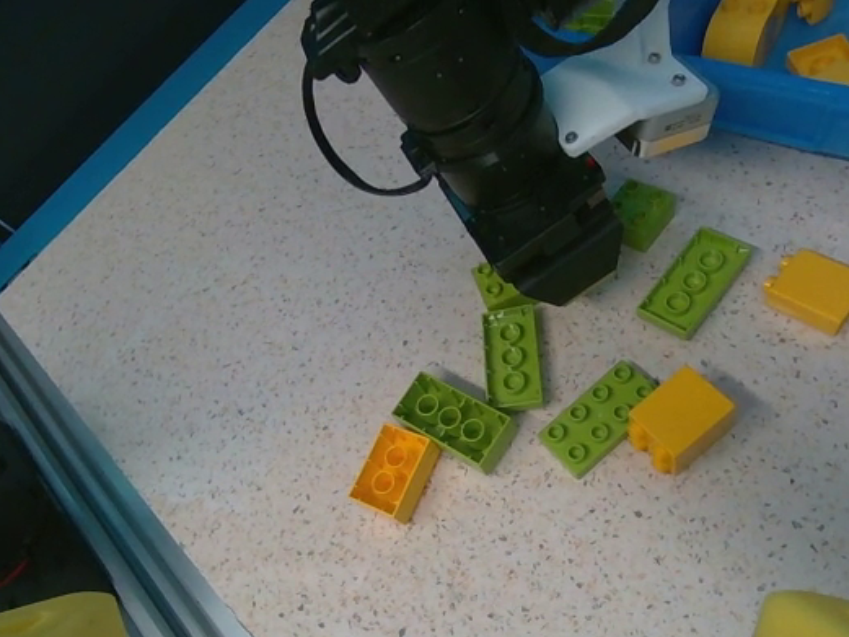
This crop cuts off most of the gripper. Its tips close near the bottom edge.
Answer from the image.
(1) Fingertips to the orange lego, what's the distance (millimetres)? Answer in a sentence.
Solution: The distance separating the orange lego from the fingertips is 264 mm.
